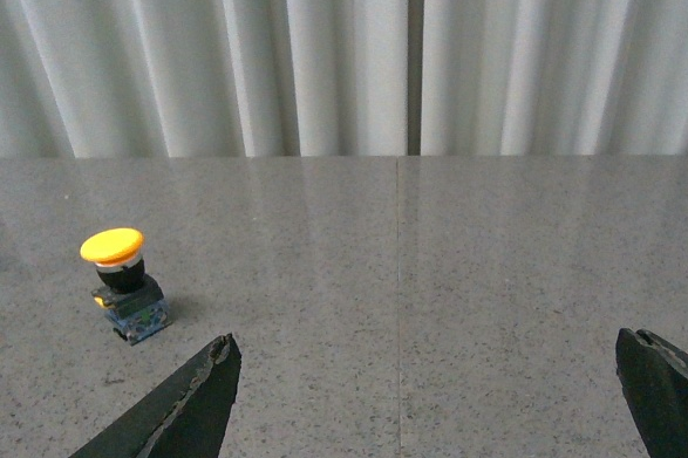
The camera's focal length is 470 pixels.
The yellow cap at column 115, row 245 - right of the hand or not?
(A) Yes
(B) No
(B) No
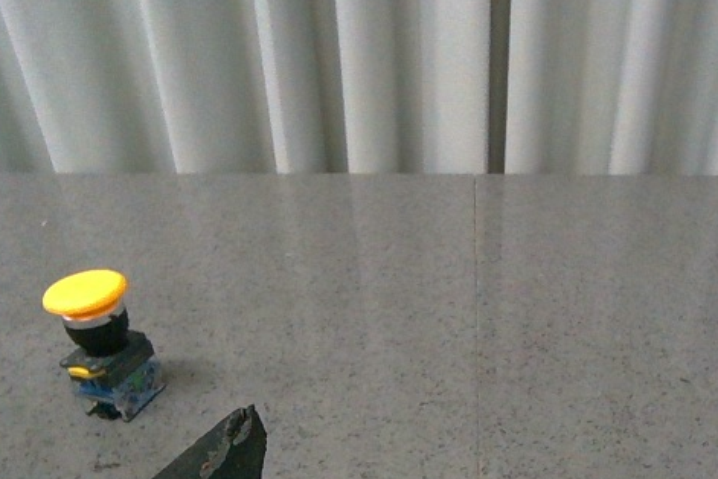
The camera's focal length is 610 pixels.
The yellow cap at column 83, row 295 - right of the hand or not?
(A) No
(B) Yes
(A) No
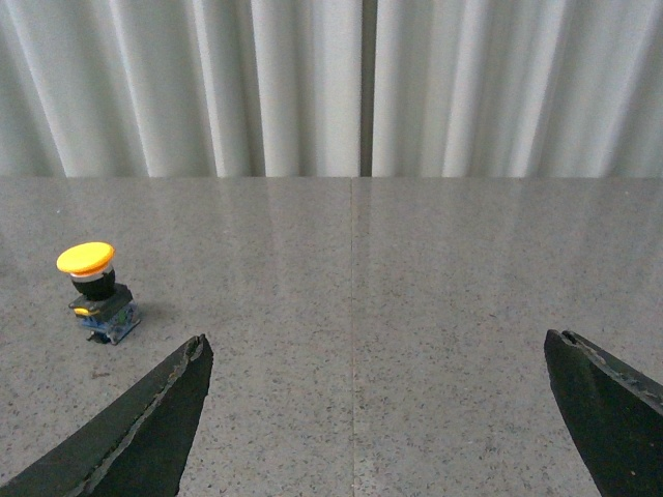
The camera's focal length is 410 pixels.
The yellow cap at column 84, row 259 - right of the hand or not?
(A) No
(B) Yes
(A) No
